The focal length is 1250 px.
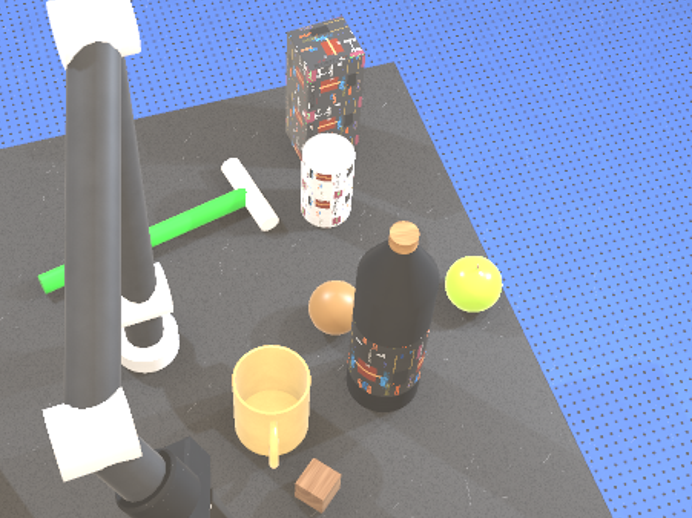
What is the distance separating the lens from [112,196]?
1026 mm

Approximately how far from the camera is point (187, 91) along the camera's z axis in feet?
8.478

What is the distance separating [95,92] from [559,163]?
1629 mm

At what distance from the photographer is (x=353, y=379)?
1.459 m

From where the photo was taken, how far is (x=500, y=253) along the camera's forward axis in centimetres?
239.4

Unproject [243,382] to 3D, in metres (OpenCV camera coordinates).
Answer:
(-0.118, 0.142, 1.437)

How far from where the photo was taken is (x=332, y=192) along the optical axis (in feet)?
5.124

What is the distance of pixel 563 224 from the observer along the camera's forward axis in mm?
2440

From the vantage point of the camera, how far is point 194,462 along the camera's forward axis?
1.117 meters

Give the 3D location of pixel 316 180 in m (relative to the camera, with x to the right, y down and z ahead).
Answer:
(-0.036, -0.098, 1.545)

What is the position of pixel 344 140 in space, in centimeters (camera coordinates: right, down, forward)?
(-0.2, -14.9, 155.6)

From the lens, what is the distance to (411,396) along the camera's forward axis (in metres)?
1.484

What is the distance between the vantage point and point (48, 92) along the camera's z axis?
100.94 inches
